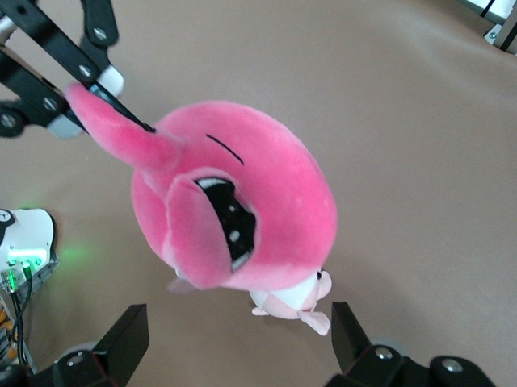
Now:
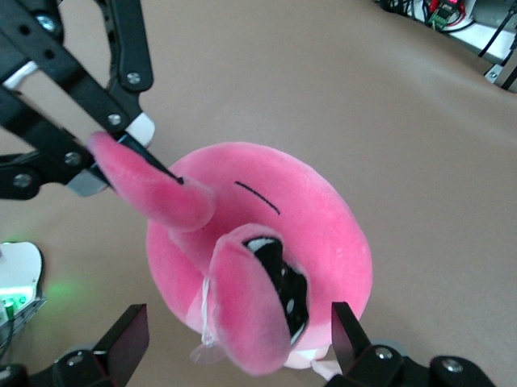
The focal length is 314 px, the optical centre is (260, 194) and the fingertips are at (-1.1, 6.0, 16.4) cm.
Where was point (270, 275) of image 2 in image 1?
[215, 208]
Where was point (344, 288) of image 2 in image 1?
[303, 235]
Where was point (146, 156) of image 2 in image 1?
[116, 105]
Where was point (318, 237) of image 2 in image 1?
[279, 187]
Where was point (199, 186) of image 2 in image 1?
[169, 136]
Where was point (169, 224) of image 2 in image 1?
[139, 162]
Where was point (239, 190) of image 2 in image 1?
[208, 142]
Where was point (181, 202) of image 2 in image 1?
[146, 146]
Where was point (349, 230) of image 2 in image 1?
[312, 184]
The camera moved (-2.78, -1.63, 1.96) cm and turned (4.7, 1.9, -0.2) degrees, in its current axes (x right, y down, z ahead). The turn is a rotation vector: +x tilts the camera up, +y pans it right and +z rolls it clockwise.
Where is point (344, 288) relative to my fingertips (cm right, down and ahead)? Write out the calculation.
Match in image 1: (303, 235)
Lens distortion: small
Corrected for the turn = (303, 235) rotated by (-4.7, -1.9, 0.2) degrees = (293, 261)
Shift in x = 293 - 344 = -51 px
Pixels from centre = 293 - 260 = 33 px
Depth = (focal length * move right - pixels from centre * move ahead) / shift = (314 * (-2.78) - 33 * 1.96) / (-51) = (-872.92 - 64.68) / (-51) = -937.6 / (-51) = 18.4 cm
Right of the camera = (x - centre x) * depth / focal length = (344 - 260) * 18.4 / 314 = 4.9 cm
Down from the camera = (y - centre y) * depth / focal length = (288 - 194) * 18.4 / 314 = 5.5 cm
Offset = (right, down, depth) - fingertips = (4.9, 5.5, 18.4) - (-1.1, 6.0, 16.4) = (6.0, -0.5, 2.0) cm
Between the fingers? no
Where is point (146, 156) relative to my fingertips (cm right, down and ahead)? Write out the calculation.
Match in image 1: (116, 105)
Lens distortion: small
Corrected for the turn = (116, 105) rotated by (-4.7, -1.9, 0.2) degrees = (106, 131)
Shift in x = 106 - 146 = -40 px
Pixels from centre = 106 - 260 = -154 px
Depth = (focal length * move right - pixels from centre * move ahead) / shift = (314 * (-2.78) - (-154) * 1.96) / (-40) = (-872.92 - (-301.84)) / (-40) = -571.08 / (-40) = 14.3 cm
Right of the camera = (x - centre x) * depth / focal length = (146 - 260) * 14.3 / 314 = -5.2 cm
Down from the camera = (y - centre y) * depth / focal length = (156 - 194) * 14.3 / 314 = -1.7 cm
Offset = (right, down, depth) - fingertips = (-5.2, -1.7, 14.3) - (-1.1, 6.0, 16.4) = (-4.1, -7.7, -2.1) cm
Between the fingers? no
